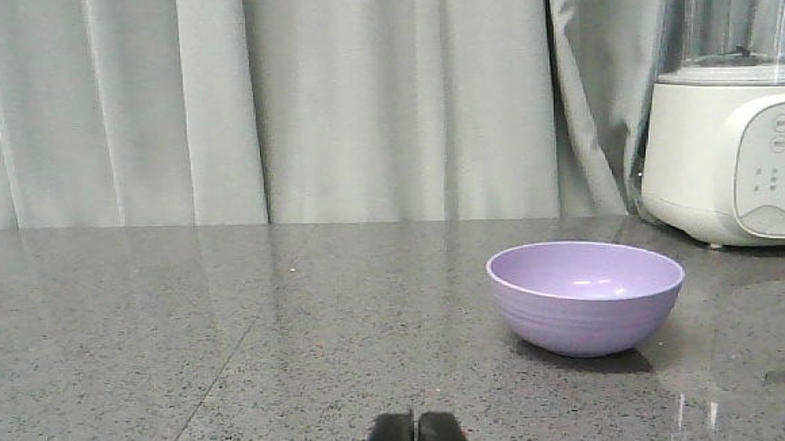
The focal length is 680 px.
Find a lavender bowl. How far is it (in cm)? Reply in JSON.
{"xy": [582, 299], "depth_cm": 41.8}
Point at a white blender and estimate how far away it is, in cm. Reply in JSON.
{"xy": [747, 161], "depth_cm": 65.0}
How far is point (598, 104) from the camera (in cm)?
86.3
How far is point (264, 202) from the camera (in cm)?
88.0
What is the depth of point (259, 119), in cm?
85.8
